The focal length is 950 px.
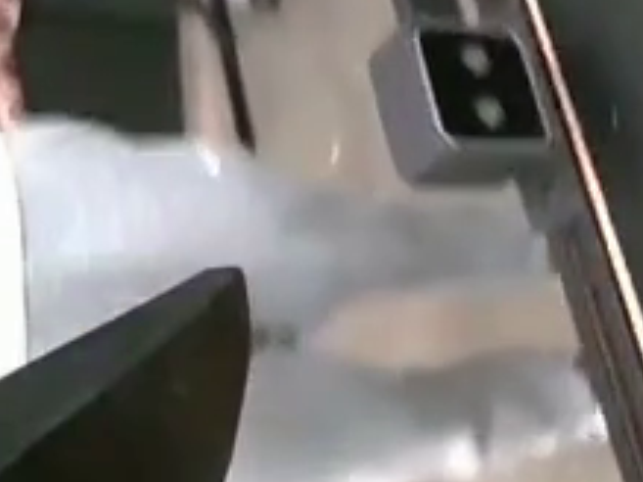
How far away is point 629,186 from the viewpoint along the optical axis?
272 millimetres

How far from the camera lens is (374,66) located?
29.5 cm

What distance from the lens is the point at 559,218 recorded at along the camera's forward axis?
29.5cm

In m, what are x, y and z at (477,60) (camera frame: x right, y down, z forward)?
(0.049, -0.056, 0.291)

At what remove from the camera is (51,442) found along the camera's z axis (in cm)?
7.3

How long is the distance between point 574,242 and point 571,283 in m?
0.013

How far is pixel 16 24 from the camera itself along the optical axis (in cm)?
237.4

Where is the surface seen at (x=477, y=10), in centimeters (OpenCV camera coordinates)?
(5.4, -8.0, 32.3)

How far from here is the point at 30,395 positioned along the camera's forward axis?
8.0 centimetres

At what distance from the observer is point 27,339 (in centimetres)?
69.4

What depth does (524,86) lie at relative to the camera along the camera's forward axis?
29.3cm

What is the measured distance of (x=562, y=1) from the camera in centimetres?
29.2

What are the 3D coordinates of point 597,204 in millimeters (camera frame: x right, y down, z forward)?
(85, -11, 283)
